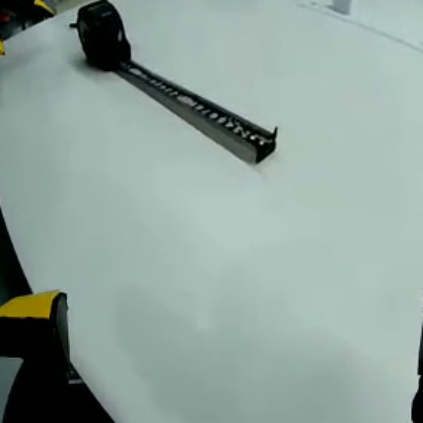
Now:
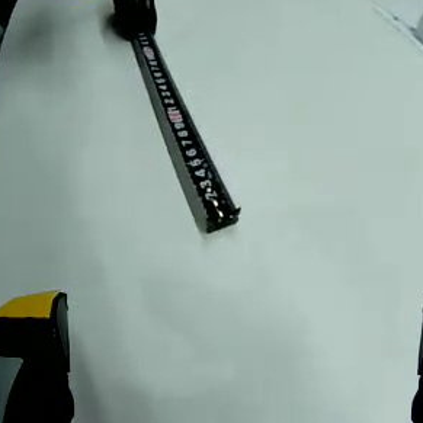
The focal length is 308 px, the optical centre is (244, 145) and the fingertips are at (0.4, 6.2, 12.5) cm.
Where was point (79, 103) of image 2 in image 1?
[85, 126]
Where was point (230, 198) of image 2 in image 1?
[264, 131]
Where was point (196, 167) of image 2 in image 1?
[224, 122]
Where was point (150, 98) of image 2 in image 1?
[156, 100]
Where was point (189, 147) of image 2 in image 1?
[210, 113]
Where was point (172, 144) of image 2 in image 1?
[194, 118]
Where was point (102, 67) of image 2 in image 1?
[96, 93]
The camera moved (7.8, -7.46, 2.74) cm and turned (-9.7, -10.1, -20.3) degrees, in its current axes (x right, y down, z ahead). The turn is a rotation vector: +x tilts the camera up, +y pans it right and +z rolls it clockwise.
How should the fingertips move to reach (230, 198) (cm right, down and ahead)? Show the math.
Match in image 1: (264, 131)
Lens distortion: small
Corrected for the turn = (264, 131) rotated by (9.7, 10.1, 20.3) degrees = (333, 96)
Disparity in x = 333 - 230 = 103 px
Pixels from centre = 333 - 244 = 89 px
Depth = (focal length · move right - pixels from centre · move ahead) / disparity = (308 · 7.8 - 89 · 2.74) / 103 = (2402.4 - 243.86) / 103 = 2158.54 / 103 = 21.0 cm
Right of the camera = (x - centre x) · depth / focal length = (230 - 244) · 21.0 / 308 = -1.0 cm
Down from the camera = (y - centre y) · depth / focal length = (198 - 145) · 21.0 / 308 = 3.6 cm
From the fingertips = (right, down, depth) - fingertips = (-1.0, 3.6, 21.0) - (0.4, 6.2, 12.5) = (-1.4, -2.6, 8.5) cm
Between the fingers? no
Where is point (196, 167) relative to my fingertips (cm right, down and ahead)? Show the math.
Match in image 1: (224, 122)
Lens distortion: small
Corrected for the turn = (224, 122) rotated by (9.7, 10.1, 20.3) degrees = (297, 73)
Disparity in x = 297 - 196 = 101 px
Pixels from centre = 297 - 244 = 53 px
Depth = (focal length · move right - pixels from centre · move ahead) / disparity = (308 · 7.8 - 53 · 2.74) / 101 = (2402.4 - 145.22) / 101 = 2257.18 / 101 = 22.3 cm
Right of the camera = (x - centre x) · depth / focal length = (196 - 244) · 22.3 / 308 = -3.5 cm
Down from the camera = (y - centre y) · depth / focal length = (167 - 145) · 22.3 / 308 = 1.6 cm
From the fingertips = (right, down, depth) - fingertips = (-3.5, 1.6, 22.3) - (0.4, 6.2, 12.5) = (-3.9, -4.6, 9.8) cm
Between the fingers? no
